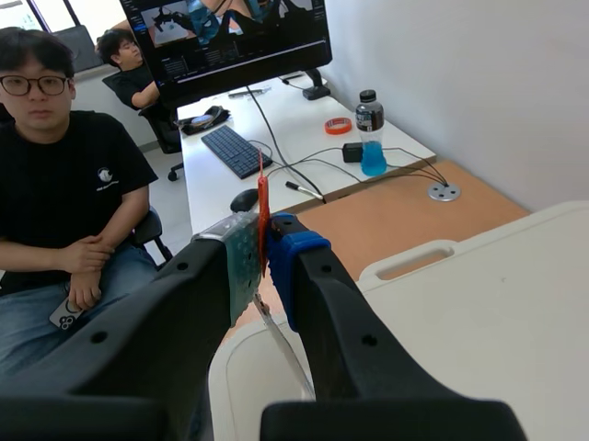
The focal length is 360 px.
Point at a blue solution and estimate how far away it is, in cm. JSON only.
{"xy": [373, 163], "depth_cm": 96.9}
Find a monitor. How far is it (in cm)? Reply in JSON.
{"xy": [205, 48], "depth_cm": 115.6}
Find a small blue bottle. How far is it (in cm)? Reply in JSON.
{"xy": [369, 112], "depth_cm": 86.5}
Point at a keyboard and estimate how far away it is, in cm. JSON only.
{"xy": [234, 151], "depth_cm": 123.1}
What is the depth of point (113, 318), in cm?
6.8
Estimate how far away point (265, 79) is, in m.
1.256
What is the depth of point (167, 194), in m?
2.546
